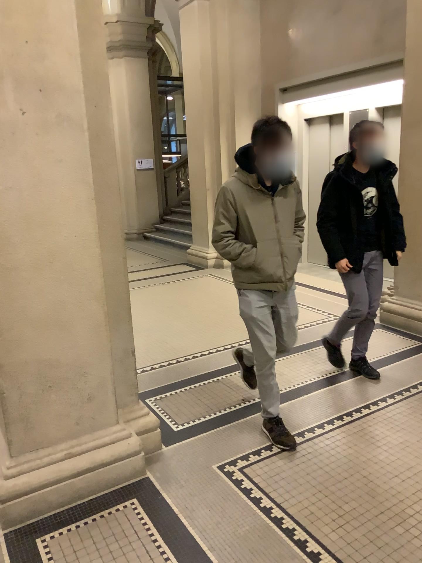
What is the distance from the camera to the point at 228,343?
4344 millimetres

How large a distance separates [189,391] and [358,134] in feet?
7.07

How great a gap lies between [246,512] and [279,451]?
0.50m

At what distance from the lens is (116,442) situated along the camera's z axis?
2441 mm

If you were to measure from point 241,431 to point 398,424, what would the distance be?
95 centimetres

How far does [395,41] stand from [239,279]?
3.13 m

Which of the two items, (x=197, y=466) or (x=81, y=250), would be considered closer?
(x=81, y=250)

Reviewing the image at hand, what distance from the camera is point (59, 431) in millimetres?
2326

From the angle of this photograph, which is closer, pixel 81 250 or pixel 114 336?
pixel 81 250

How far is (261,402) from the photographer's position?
282 cm

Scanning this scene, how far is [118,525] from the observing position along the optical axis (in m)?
2.14

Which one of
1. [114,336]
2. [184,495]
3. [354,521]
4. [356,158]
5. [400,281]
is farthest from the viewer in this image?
[400,281]

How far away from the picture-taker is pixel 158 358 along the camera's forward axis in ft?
13.1

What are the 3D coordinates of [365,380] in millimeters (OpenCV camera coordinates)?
(1138, 773, 3432)

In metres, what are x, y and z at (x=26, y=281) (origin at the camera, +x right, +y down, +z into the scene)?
(-0.83, 0.03, 2.11)

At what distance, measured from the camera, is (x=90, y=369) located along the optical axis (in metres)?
2.36

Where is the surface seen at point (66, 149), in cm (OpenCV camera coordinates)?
(-65, -57, 211)

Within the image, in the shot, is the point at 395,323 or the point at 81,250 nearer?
the point at 81,250

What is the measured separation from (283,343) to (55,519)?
1537 mm

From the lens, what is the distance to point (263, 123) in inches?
98.1

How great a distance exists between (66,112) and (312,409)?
7.50ft

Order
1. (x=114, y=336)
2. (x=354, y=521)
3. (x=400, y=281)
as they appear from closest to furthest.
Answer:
(x=354, y=521)
(x=114, y=336)
(x=400, y=281)

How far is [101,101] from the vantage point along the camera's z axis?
7.21ft
